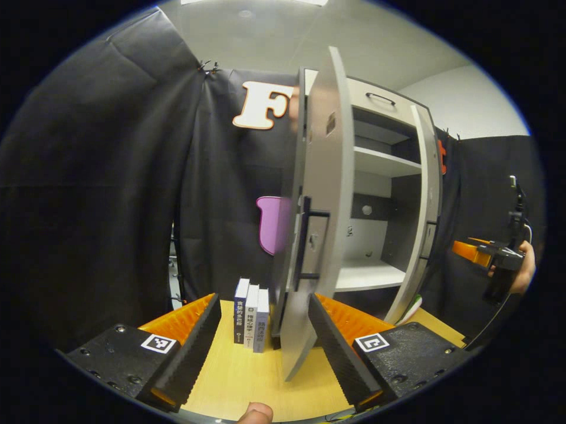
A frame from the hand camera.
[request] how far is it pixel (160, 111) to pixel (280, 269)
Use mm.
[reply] Approx. 673 millimeters.
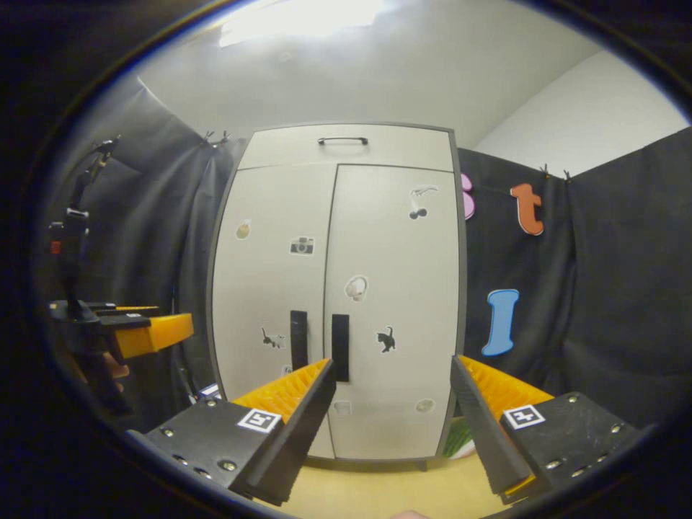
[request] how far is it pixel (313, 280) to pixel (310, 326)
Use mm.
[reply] Approx. 95 millimeters.
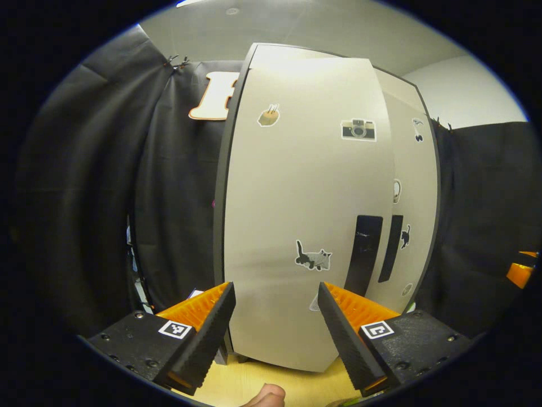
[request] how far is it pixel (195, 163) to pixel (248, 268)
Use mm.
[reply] Approx. 508 millimeters.
